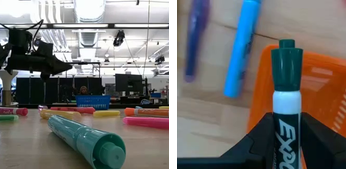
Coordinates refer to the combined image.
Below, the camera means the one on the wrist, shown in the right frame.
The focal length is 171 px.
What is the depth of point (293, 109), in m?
0.09
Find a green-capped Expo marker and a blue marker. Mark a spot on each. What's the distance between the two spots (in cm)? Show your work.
Green-capped Expo marker: at (285, 104), depth ≈ 8.6 cm
Blue marker: at (242, 49), depth ≈ 16.8 cm
Difference in the image plane ≈ 6.1 cm
Depth difference = 16.8 - 8.6 = 8.2 cm
Distance = sqrt(difference in the image plane^2 + depth difference^2) = sqrt(6.1^2 + 8.2^2) = 10.2 cm
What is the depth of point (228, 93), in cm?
18.4
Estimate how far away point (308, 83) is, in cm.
19.5
